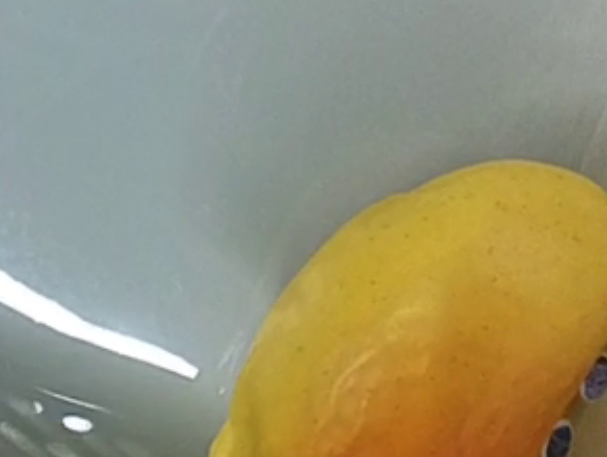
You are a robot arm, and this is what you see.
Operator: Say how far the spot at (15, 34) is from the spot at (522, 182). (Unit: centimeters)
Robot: Approximately 10.4 cm.
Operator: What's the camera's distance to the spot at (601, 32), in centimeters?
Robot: Approximately 14.4 cm.
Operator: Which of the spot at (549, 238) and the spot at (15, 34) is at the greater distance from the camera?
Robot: The spot at (15, 34).
